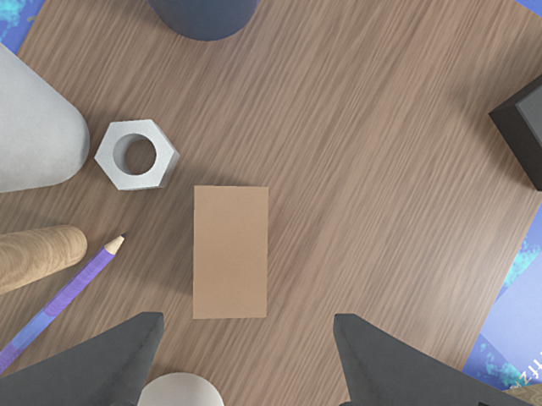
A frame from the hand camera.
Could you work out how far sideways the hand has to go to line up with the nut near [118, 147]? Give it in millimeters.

66mm to the left

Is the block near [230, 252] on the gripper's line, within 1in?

yes

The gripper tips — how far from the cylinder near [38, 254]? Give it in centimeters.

roughly 9.1cm

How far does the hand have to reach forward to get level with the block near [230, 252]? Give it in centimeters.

roughly 4.8cm

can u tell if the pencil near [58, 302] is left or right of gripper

left

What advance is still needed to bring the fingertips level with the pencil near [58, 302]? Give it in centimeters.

roughly 5.7cm

